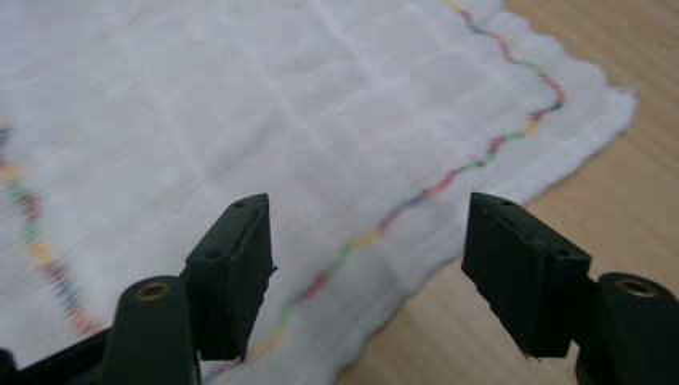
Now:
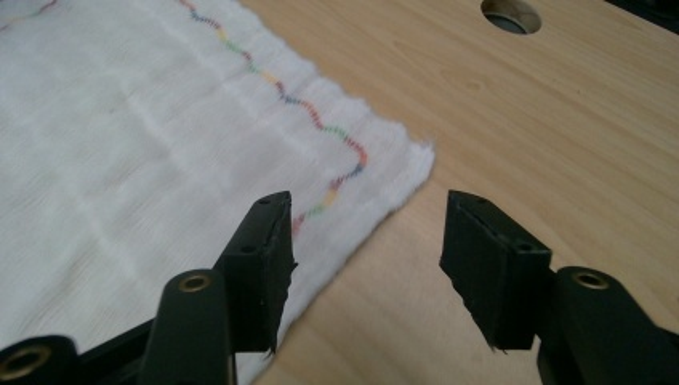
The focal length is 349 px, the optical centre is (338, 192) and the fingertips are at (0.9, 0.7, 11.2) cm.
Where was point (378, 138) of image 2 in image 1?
[575, 78]
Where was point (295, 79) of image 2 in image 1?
[481, 10]
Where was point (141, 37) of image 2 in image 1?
out of view
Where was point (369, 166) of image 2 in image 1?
[568, 103]
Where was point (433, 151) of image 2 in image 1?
[634, 98]
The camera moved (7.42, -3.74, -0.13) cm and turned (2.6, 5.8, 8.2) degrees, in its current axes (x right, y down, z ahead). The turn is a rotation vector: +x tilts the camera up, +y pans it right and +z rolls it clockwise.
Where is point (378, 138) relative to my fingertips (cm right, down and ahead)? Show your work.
In image 1: (575, 78)
Lens distortion: small
Without the rotation = (575, 78) rotated by (-2.6, -5.8, -8.2) degrees = (508, 73)
Parallax in x = 508 - 378 = 130 px
Pixels from centre = 508 - 338 = 170 px
Depth = (focal length * move right - pixels from centre * move ahead) / parallax = (349 * 7.42 - 170 * (-0.13)) / 130 = (2589.58 - (-22.1)) / 130 = 2611.68 / 130 = 20.1 cm
Right of the camera = (x - centre x) * depth / focal length = (378 - 338) * 20.1 / 349 = 2.3 cm
Down from the camera = (y - centre y) * depth / focal length = (138 - 192) * 20.1 / 349 = -3.1 cm
Offset = (right, down, depth) - fingertips = (2.3, -3.1, 20.1) - (0.9, 0.7, 11.2) = (1.4, -3.8, 8.9) cm
Between the fingers? no
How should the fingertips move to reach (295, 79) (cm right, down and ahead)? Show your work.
In image 1: (481, 10)
Lens distortion: small
Without the rotation = (481, 10) rotated by (-2.6, -5.8, -8.2) degrees = (414, 20)
Parallax in x = 414 - 295 = 119 px
Pixels from centre = 414 - 338 = 76 px
Depth = (focal length * move right - pixels from centre * move ahead) / parallax = (349 * 7.42 - 76 * (-0.13)) / 119 = (2589.58 - (-9.88)) / 119 = 2599.46 / 119 = 21.8 cm
Right of the camera = (x - centre x) * depth / focal length = (295 - 338) * 21.8 / 349 = -2.7 cm
Down from the camera = (y - centre y) * depth / focal length = (79 - 192) * 21.8 / 349 = -7.1 cm
Offset = (right, down, depth) - fingertips = (-2.7, -7.1, 21.8) - (0.9, 0.7, 11.2) = (-3.6, -7.8, 10.6) cm
Between the fingers? no
